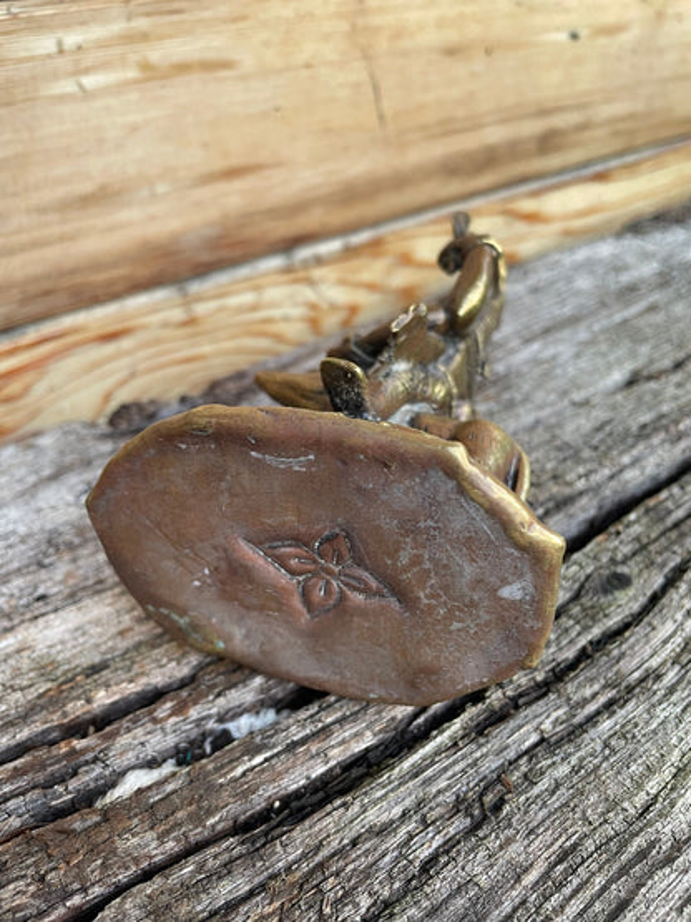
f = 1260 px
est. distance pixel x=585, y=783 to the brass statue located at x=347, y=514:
4.5 centimetres.
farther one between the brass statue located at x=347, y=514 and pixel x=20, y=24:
Pixel x=20, y=24.
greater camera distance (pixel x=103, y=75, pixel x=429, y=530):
Pixel x=103, y=75.
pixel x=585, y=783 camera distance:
15.7 centimetres.
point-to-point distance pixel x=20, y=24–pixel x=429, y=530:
10.2 centimetres.
